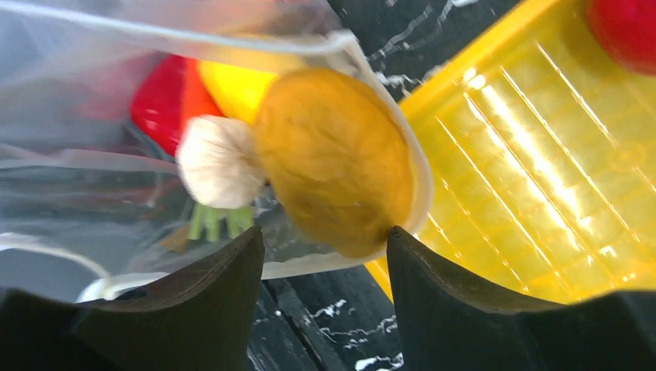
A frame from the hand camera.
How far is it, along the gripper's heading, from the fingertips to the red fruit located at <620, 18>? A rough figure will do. 10 cm
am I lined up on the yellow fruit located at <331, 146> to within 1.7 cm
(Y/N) N
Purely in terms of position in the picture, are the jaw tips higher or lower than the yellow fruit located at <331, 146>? lower
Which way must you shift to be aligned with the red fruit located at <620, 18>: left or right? right
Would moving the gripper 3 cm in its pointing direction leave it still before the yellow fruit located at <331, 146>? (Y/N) N
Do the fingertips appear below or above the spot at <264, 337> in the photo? above
